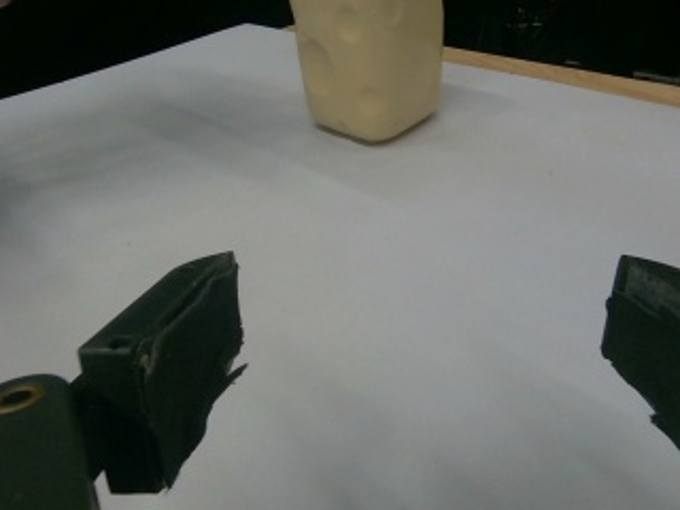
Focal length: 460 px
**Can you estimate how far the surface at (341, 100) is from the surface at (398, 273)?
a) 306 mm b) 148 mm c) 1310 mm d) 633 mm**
b

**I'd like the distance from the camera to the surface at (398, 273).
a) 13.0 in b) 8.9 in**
b

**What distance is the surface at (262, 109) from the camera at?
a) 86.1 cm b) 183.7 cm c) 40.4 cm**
c

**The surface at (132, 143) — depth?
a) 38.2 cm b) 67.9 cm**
a

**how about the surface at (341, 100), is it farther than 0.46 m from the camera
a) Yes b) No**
b

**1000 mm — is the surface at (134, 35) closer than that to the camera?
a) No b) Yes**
b

